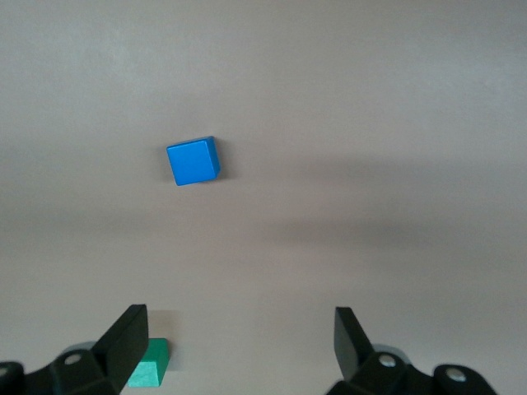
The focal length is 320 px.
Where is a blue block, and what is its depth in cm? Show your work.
Pixel: (193, 161)
Edge pixels: (189, 141), (199, 181)
Size in pixels = sqrt((199 - 189)**2 + (181 - 141)**2) = 41 px
True size ~ 5.0 cm
Distance from the camera = focal length * true size / size in pixels = 320 * 5.0 / 41 = 39.0 cm
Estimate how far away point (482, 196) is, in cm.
44.9
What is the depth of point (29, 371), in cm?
52.5
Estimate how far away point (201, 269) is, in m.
0.474
